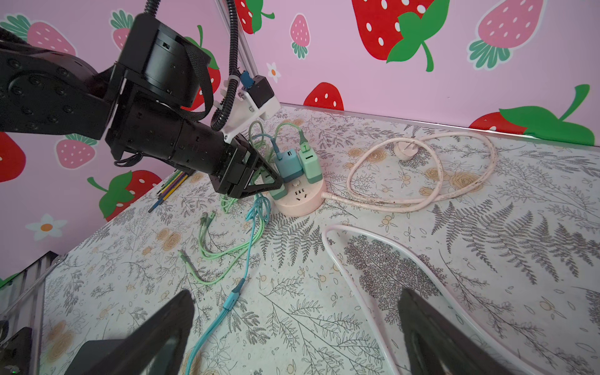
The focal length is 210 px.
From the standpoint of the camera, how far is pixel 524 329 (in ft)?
0.65

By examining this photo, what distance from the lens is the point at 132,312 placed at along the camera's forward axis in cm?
33.8

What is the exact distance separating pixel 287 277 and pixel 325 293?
58 mm

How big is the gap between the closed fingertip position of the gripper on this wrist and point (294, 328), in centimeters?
19.8

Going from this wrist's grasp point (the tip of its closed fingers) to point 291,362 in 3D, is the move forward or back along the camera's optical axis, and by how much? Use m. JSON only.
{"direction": "forward", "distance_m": 0.139}

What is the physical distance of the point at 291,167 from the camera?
0.36m

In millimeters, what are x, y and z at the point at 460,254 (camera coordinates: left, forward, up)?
(-198, 253, -83)

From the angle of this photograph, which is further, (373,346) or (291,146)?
(291,146)

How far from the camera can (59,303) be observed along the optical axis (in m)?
0.40

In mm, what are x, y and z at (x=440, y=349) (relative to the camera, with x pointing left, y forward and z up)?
(-47, 69, -51)

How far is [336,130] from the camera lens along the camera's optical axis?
1.701 feet

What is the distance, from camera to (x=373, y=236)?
0.985 ft

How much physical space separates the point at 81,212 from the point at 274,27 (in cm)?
68.2

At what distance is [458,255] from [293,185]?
0.25 m

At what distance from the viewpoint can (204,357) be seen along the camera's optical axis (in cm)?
26.4

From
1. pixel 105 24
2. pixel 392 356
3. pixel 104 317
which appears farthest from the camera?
pixel 105 24

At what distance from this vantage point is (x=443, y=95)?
0.41m

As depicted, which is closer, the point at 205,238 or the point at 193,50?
the point at 193,50

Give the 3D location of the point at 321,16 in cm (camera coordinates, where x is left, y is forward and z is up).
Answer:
(-5.5, 47.2, 34.4)

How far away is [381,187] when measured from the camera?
357 millimetres

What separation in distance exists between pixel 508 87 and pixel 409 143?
16.0 centimetres

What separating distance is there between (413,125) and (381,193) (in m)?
0.19

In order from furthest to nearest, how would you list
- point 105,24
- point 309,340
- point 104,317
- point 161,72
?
point 105,24, point 104,317, point 309,340, point 161,72

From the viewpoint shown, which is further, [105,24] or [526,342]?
[105,24]

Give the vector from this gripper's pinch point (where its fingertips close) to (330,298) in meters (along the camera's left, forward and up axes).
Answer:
(-0.044, 0.171, -0.088)

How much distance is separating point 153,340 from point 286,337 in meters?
0.22

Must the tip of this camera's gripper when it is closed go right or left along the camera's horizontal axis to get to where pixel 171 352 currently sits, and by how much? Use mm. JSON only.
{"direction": "left", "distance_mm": 47}
